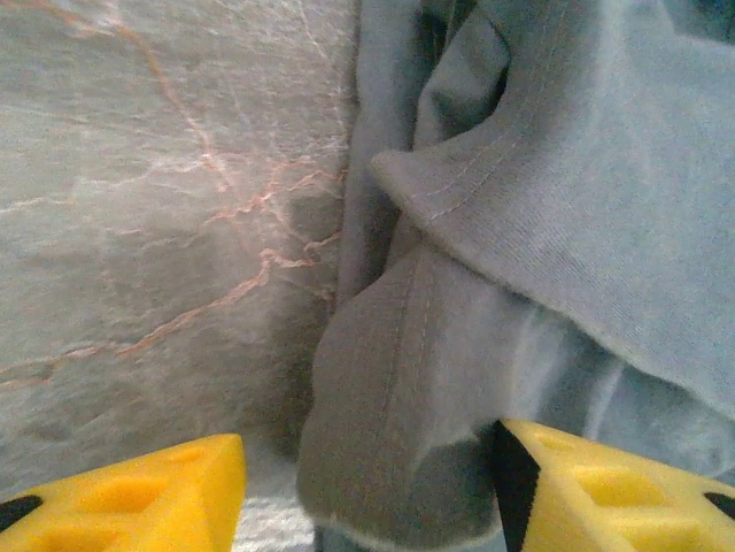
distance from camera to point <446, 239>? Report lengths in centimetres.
Point <446, 239> sits about 8.2 cm away.
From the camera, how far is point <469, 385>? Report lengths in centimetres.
Approximately 8.5 cm.
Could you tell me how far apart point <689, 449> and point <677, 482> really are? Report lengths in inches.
Somewhere around 3.4 in.
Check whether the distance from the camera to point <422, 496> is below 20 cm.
yes
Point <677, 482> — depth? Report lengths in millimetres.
I'd say 64 mm.
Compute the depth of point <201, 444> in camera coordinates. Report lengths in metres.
Around 0.083 m.
